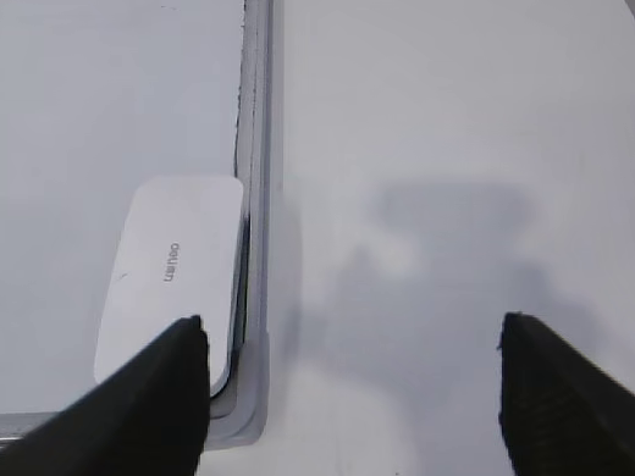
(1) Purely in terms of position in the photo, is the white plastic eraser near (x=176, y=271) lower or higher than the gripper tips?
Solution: Higher.
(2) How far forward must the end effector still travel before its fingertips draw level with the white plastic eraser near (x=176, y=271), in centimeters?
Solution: 17.2cm.
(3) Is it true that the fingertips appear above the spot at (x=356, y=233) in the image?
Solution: No.
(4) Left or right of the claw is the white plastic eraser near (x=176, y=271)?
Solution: Left.
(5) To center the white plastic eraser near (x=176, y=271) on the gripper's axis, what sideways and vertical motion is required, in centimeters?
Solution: Left 8.7cm / down 7.4cm.
